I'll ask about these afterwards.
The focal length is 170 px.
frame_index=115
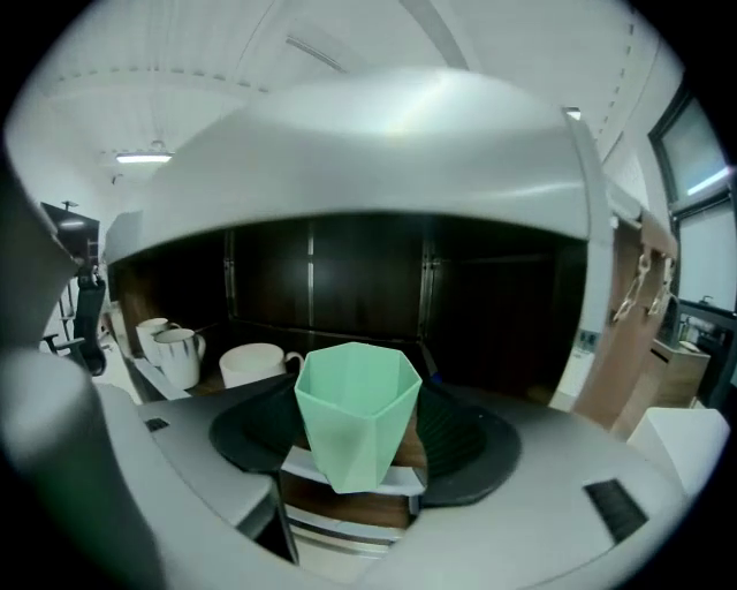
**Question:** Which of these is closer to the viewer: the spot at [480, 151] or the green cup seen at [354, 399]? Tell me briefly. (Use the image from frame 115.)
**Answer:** Should be the spot at [480, 151].

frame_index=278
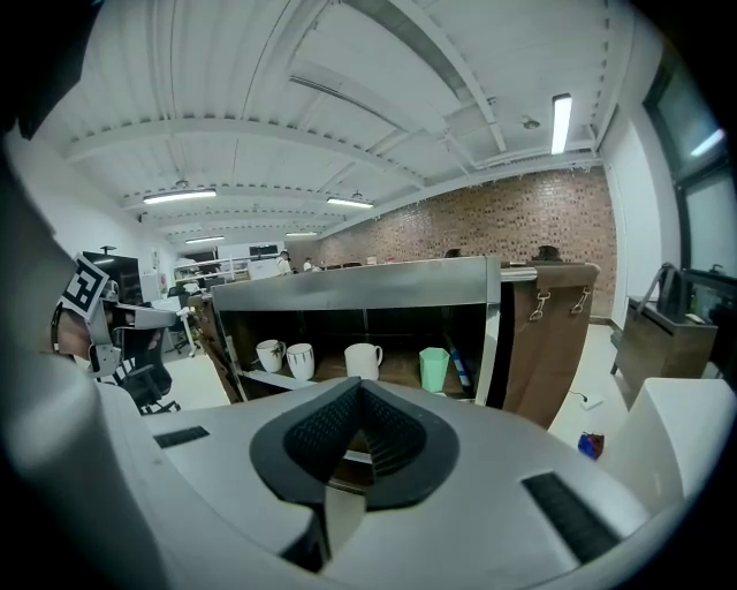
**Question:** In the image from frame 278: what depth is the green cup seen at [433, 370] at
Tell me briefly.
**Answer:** Depth: 37.1 cm.

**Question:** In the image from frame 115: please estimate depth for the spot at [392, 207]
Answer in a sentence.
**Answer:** It's roughly 6.4 cm from the lens.

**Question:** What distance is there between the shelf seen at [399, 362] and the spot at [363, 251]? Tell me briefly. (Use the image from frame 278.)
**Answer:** Best guess: 472.4 cm.

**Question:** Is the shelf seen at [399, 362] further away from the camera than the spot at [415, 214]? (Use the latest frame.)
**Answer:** No

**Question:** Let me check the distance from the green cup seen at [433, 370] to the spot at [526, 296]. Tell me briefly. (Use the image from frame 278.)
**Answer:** Roughly 25.3 cm in a straight line.

